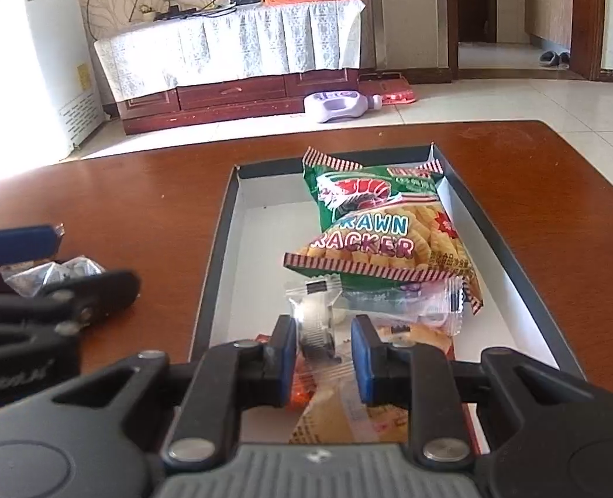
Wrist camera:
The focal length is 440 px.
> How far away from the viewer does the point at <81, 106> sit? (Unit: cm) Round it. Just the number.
193
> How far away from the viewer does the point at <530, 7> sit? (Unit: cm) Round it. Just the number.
271
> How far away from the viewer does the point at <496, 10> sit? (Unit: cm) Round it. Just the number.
285
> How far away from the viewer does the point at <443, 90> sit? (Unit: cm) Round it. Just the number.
200
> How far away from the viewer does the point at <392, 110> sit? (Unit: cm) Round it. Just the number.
179
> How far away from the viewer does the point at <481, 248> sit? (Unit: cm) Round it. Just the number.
26
